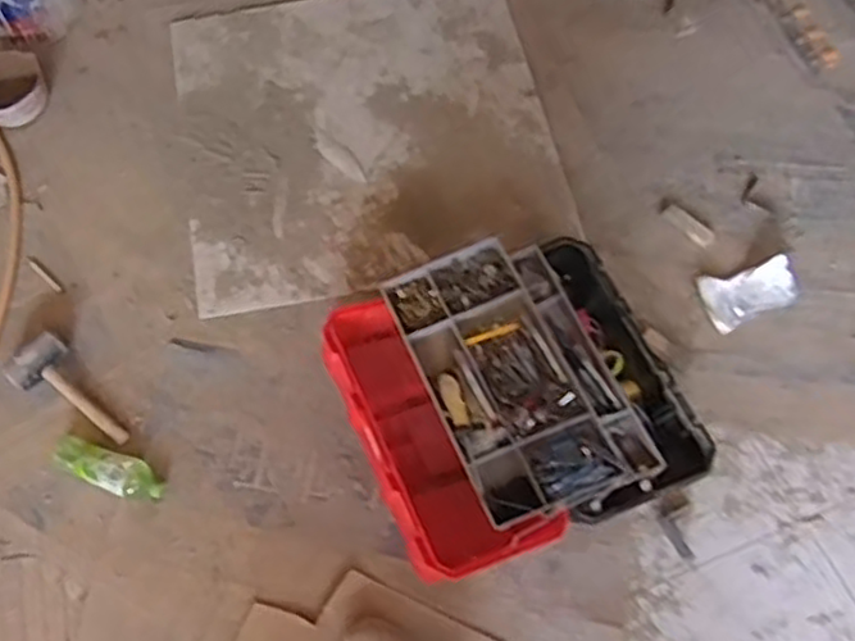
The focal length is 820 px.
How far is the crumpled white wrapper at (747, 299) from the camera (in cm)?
155.9
